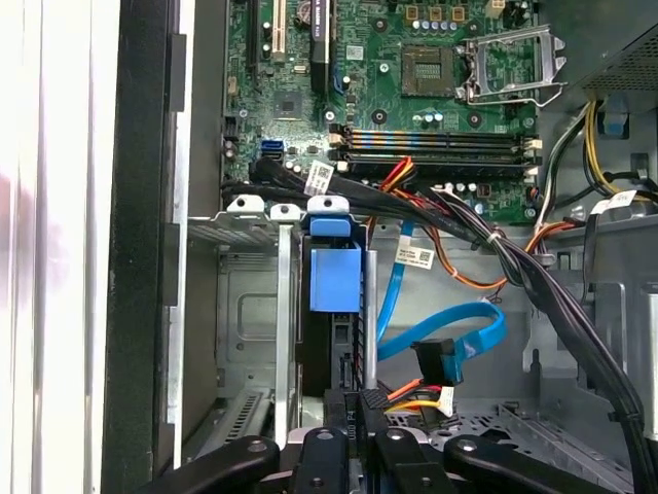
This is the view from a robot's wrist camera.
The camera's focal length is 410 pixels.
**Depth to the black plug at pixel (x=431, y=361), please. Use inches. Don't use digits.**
seven inches

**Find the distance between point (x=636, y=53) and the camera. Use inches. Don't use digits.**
ten inches

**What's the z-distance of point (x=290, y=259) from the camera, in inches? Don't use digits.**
seven inches

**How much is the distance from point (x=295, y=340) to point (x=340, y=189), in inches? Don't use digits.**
four inches

